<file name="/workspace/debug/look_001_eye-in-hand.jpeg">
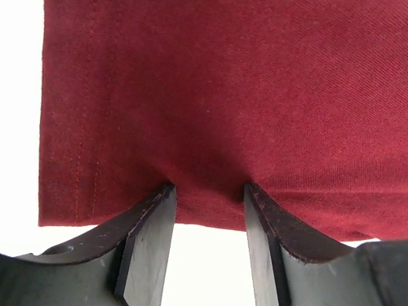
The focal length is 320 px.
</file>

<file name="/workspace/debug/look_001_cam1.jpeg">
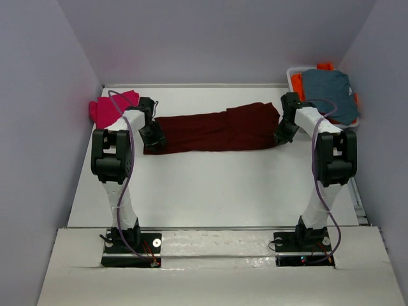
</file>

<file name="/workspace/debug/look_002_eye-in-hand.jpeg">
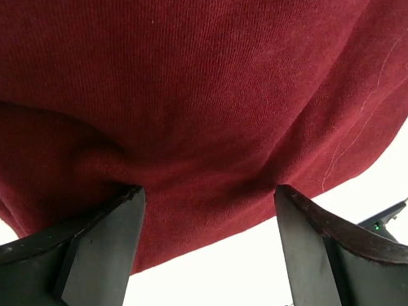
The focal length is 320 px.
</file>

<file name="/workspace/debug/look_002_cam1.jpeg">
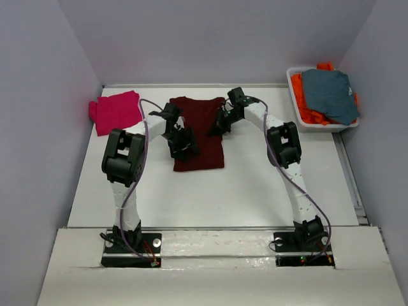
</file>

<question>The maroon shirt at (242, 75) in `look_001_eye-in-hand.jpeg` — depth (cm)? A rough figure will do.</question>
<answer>Roughly 12 cm</answer>
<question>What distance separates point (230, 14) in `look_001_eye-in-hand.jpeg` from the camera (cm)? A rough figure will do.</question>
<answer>Roughly 11 cm</answer>
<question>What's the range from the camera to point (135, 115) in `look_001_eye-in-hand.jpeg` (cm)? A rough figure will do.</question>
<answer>Roughly 13 cm</answer>
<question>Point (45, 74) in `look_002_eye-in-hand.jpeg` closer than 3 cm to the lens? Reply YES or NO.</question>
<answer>NO</answer>
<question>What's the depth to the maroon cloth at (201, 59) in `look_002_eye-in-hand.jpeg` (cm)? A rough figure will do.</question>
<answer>Roughly 9 cm</answer>
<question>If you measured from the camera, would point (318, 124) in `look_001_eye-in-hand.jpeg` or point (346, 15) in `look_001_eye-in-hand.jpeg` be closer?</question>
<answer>Point (346, 15) in `look_001_eye-in-hand.jpeg`</answer>
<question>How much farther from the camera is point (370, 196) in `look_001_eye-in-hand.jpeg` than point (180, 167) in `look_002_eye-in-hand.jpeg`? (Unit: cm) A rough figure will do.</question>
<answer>3 cm</answer>
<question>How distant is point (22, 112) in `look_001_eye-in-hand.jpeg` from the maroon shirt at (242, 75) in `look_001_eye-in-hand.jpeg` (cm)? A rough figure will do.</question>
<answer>Roughly 8 cm</answer>
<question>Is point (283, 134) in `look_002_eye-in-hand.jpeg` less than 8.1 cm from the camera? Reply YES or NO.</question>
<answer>NO</answer>
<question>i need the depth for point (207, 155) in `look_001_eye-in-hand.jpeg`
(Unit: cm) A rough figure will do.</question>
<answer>Roughly 14 cm</answer>
